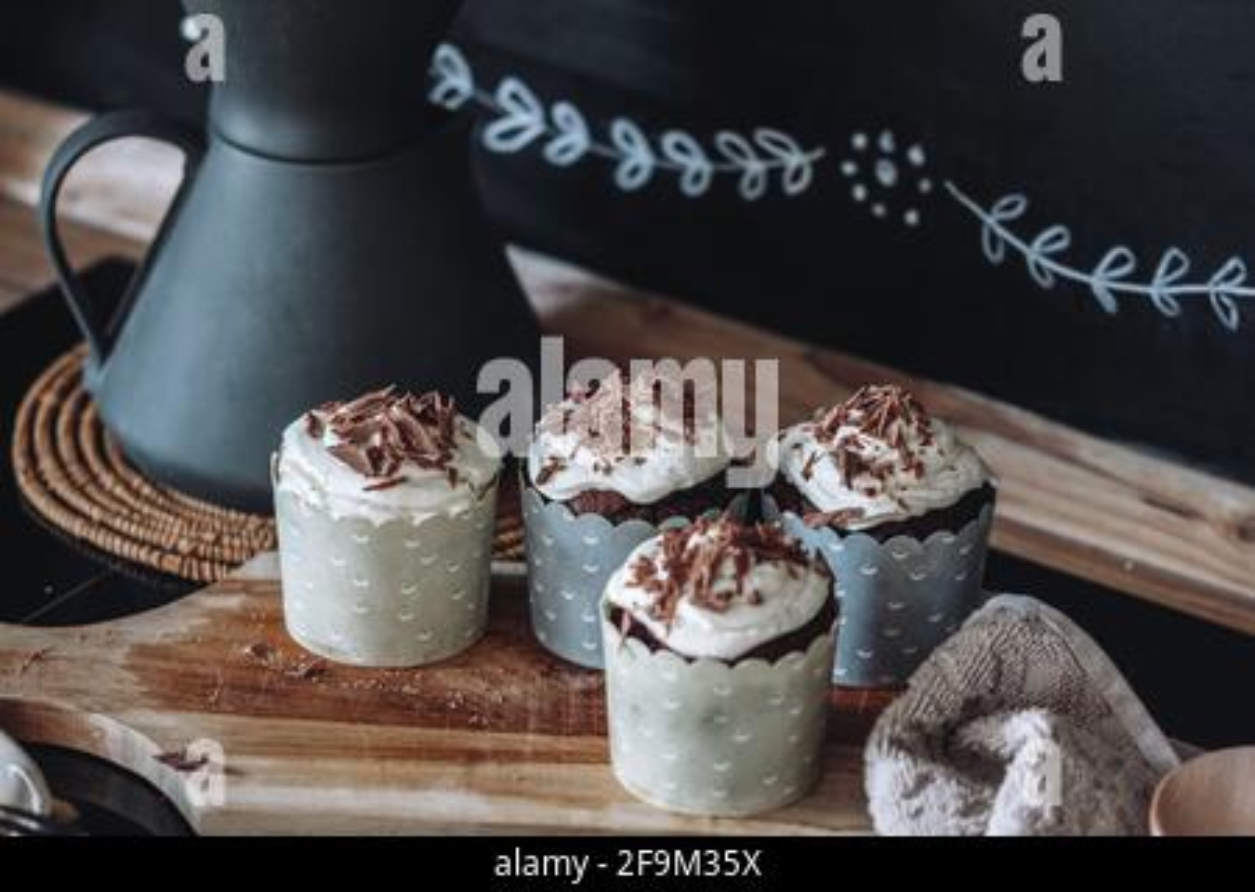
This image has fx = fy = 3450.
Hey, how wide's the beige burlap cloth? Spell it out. Nine centimetres
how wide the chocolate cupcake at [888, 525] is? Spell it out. Six centimetres
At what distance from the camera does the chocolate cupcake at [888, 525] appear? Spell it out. One hundred six centimetres
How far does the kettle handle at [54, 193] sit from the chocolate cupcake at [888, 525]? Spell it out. Thirty-two centimetres
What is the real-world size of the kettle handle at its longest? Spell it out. Eight centimetres
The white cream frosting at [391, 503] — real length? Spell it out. Seven centimetres
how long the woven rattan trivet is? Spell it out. Eighteen centimetres
